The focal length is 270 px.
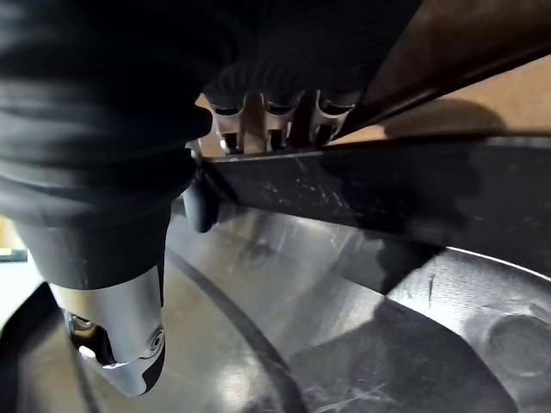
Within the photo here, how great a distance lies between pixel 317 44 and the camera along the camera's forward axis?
6.4 centimetres

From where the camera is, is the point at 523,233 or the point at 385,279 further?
the point at 385,279

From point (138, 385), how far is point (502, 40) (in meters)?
0.153

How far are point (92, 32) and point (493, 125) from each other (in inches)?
3.42

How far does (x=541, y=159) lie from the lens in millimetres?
57

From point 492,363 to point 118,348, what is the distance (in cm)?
11.8

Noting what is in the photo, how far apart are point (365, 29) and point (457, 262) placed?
0.092 meters

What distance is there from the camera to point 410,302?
0.115 m

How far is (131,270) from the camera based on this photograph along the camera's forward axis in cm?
6.8

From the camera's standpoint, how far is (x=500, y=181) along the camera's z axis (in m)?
0.066

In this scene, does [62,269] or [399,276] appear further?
[399,276]

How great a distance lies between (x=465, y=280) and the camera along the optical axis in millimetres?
103

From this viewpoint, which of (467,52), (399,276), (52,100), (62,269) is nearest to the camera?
(52,100)

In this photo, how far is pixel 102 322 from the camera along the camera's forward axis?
0.072m

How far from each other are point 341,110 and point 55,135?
101 mm

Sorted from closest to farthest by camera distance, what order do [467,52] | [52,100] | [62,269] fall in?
[52,100] < [62,269] < [467,52]

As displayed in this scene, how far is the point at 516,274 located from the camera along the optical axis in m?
0.092

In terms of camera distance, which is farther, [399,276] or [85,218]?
[399,276]

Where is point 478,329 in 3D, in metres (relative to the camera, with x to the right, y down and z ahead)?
(0.076, 0.039, 0.096)

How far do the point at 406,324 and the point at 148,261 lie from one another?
104 millimetres

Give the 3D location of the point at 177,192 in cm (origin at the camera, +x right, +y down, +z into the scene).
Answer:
(-2.0, -0.7, 6.4)

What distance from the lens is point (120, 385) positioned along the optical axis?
8.7 centimetres

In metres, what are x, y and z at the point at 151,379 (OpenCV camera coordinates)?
(-0.038, 0.055, 0.093)
